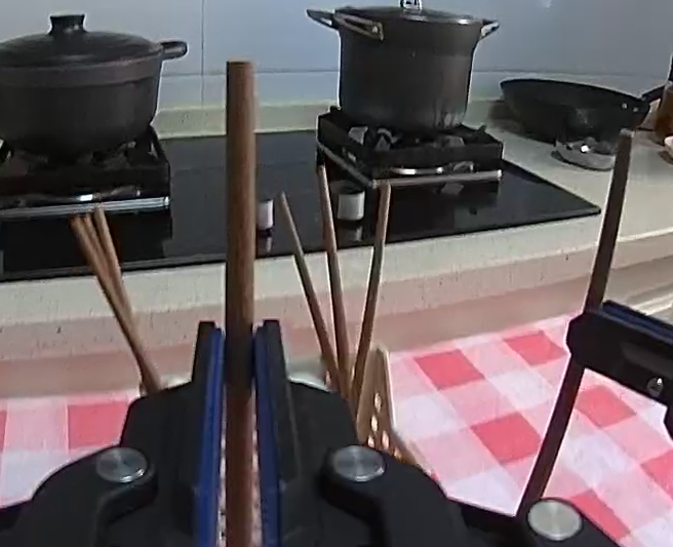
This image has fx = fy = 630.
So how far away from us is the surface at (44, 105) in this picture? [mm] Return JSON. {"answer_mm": 617}
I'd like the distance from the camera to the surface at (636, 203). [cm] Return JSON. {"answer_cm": 82.5}
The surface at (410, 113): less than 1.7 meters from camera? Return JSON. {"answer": true}
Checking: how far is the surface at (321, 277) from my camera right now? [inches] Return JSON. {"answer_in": 23.3}
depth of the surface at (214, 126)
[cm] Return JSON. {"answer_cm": 102.9}
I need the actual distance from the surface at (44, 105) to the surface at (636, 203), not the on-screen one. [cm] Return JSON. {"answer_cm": 77.7}
